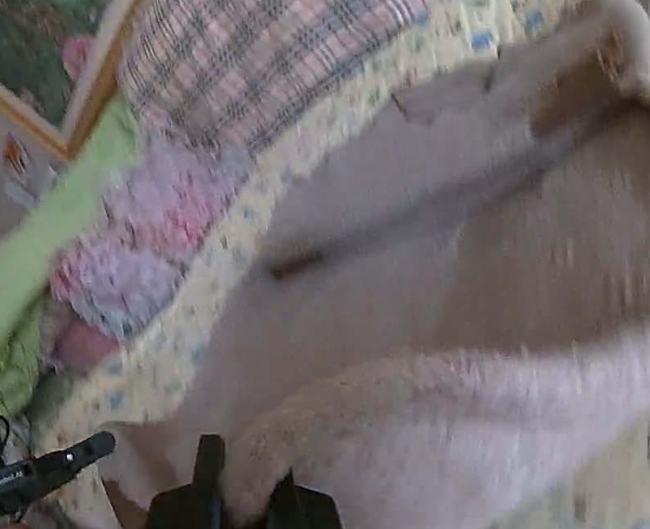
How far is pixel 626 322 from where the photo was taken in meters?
0.156

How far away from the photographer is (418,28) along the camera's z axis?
626 mm

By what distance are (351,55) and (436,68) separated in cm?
23.1

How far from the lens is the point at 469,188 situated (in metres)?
0.349

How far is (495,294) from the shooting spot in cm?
24.9

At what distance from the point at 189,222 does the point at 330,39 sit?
420 mm

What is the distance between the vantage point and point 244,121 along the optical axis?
36.18 inches

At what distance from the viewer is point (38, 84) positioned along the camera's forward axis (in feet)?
4.626

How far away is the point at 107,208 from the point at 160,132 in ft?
0.726

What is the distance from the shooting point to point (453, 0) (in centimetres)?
59.0

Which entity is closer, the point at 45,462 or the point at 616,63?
the point at 616,63

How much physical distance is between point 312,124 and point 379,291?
19.45 inches

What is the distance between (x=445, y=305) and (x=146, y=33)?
0.864m

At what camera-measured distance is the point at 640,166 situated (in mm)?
203

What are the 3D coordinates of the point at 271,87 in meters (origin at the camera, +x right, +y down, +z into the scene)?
(-0.084, -0.309, 0.838)

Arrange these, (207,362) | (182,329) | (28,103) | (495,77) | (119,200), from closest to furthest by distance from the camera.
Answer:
1. (495,77)
2. (207,362)
3. (182,329)
4. (119,200)
5. (28,103)

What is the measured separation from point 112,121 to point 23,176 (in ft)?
3.797

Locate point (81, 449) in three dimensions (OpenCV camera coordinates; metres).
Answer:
(-0.181, 0.139, 0.330)

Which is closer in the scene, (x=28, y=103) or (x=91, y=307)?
(x=91, y=307)

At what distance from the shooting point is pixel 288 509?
8.7 centimetres

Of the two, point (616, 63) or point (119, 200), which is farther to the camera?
point (119, 200)

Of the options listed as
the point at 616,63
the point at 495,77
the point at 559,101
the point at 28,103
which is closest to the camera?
the point at 616,63

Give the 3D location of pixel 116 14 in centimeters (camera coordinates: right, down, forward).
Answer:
(-50.2, -66.4, 110.7)
